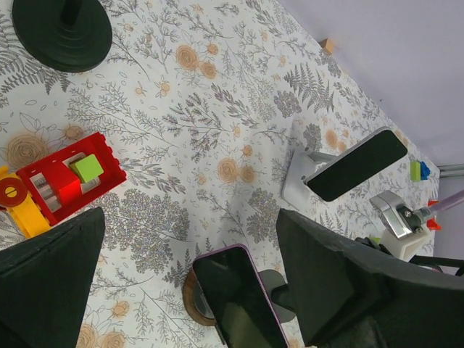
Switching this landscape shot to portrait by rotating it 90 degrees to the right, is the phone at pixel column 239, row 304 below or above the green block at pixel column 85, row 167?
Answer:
Below
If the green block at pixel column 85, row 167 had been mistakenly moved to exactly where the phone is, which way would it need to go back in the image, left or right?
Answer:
Left
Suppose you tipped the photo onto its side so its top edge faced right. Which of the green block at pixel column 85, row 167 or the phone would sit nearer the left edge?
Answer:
The phone
